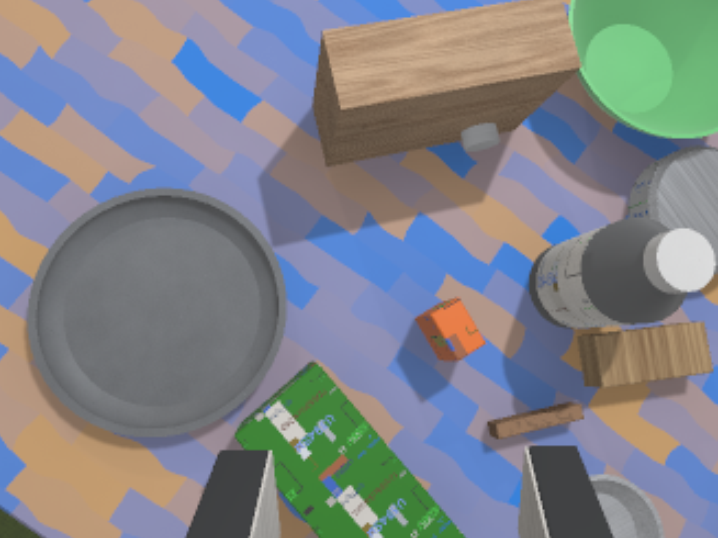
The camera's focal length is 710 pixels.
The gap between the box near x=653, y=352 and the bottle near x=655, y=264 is 0.5 cm.
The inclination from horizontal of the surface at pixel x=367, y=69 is 0 degrees.
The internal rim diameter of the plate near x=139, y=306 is 13.2 cm.
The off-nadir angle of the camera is 9 degrees.
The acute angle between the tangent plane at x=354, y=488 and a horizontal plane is 0 degrees.
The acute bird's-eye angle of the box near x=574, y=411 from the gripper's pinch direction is 11 degrees.
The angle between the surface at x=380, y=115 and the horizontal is 89 degrees.
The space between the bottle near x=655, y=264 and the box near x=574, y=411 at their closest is 4.6 cm.
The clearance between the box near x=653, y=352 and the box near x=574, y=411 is 1.5 cm.
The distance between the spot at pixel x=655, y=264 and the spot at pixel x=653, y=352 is 12.9 cm.
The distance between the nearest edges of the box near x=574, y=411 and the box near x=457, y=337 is 4.8 cm.
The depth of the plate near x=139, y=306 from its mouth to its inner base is 1.1 cm.
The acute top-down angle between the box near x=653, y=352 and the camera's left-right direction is 6 degrees.
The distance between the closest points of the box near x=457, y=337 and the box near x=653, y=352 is 7.6 cm.
